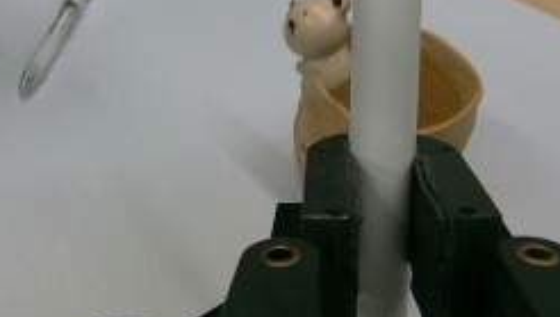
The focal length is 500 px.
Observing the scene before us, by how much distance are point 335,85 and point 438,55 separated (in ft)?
0.175

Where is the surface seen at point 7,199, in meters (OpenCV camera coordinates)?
(-0.139, 0.021, 0.271)

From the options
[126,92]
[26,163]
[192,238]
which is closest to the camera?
[192,238]

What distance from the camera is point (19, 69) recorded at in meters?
0.345

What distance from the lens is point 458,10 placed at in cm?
36.6

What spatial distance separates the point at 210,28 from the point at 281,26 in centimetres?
5.2

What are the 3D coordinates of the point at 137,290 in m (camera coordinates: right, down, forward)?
(-0.063, 0.059, 0.230)

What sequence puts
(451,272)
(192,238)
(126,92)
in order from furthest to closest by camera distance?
(126,92) > (192,238) > (451,272)

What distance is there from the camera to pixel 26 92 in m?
0.326

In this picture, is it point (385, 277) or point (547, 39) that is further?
point (547, 39)

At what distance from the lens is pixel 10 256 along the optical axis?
248mm

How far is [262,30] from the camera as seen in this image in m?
0.361

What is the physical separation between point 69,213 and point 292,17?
0.506 feet

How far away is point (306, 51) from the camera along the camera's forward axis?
0.196 metres

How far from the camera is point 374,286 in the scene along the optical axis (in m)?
0.097

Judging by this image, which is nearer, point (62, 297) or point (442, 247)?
point (442, 247)

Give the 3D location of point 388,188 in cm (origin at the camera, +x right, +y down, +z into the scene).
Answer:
(2.1, 0.6, 9.4)

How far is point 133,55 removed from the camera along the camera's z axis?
0.349 metres

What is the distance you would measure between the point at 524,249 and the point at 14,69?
1.164 ft

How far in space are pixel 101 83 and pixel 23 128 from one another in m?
0.053

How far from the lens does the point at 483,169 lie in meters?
0.262

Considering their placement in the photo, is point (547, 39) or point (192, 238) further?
point (547, 39)
